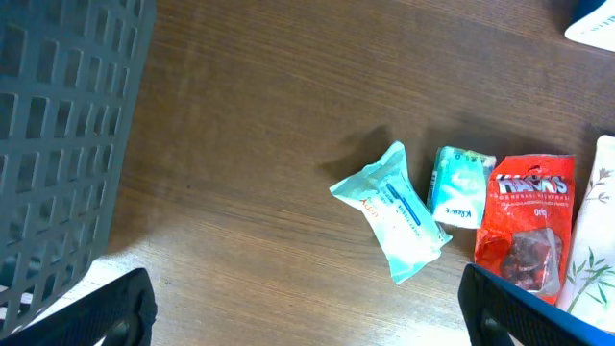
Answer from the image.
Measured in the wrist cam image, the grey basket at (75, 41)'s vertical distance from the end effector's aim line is 6.0 centimetres up.
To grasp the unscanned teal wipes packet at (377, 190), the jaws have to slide right.
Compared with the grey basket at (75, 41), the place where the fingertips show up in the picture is lower.
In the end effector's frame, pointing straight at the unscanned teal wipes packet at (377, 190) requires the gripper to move down.
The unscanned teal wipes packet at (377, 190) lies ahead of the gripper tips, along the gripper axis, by 19.5 centimetres.
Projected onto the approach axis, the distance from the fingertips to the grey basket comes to 16.5 centimetres.
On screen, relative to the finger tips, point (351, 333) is lower.
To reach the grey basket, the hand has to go left.
